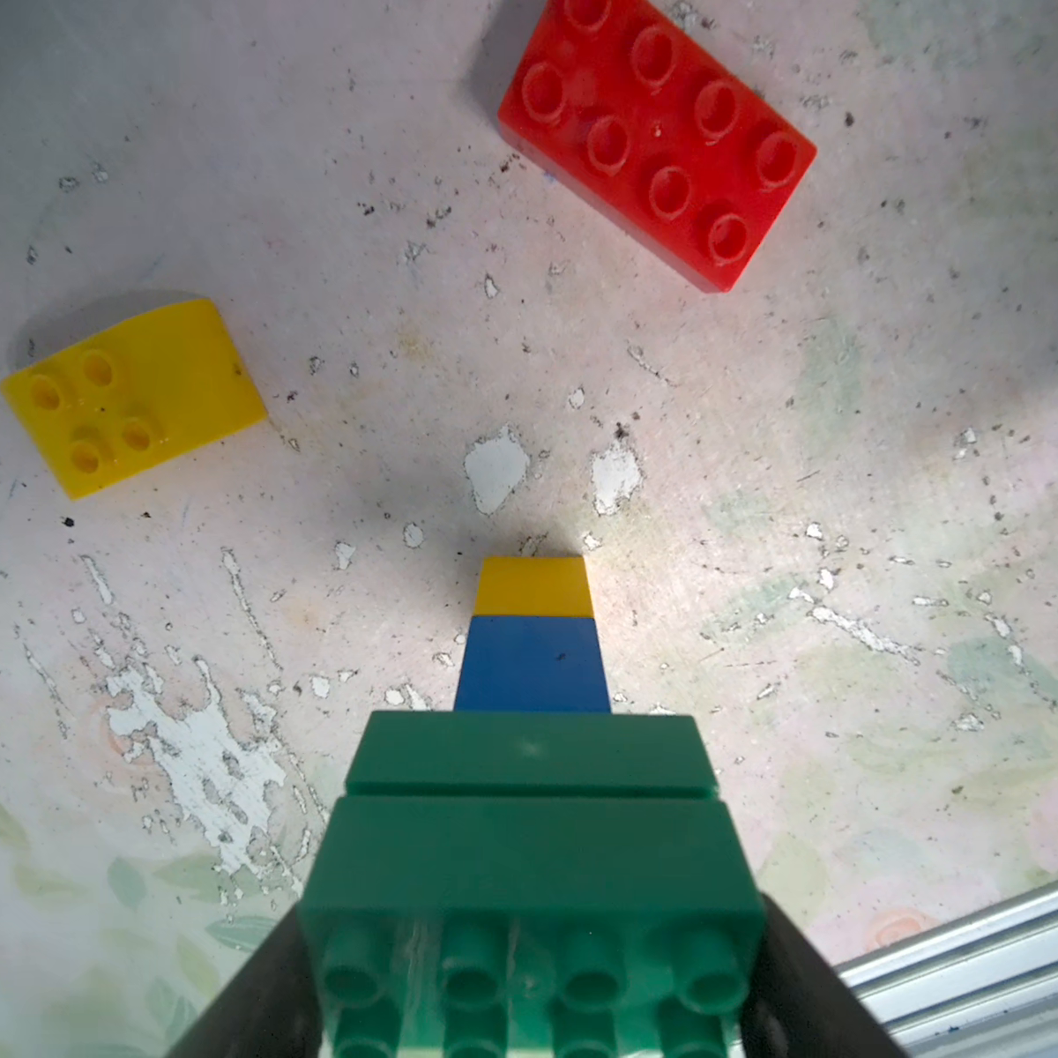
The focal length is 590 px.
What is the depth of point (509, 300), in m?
0.157
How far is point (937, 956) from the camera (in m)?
0.254
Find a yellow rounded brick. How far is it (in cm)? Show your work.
Location: (134, 398)
Edge pixels: (35, 443), (237, 351)
Span in the image = √((237 - 35)² + (443 - 351)²) = 222 px
True span ≈ 5.7 cm
Depth = focal length × true span / span in the image = 590 × 5.7 / 222 = 15.1 cm
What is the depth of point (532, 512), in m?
0.179
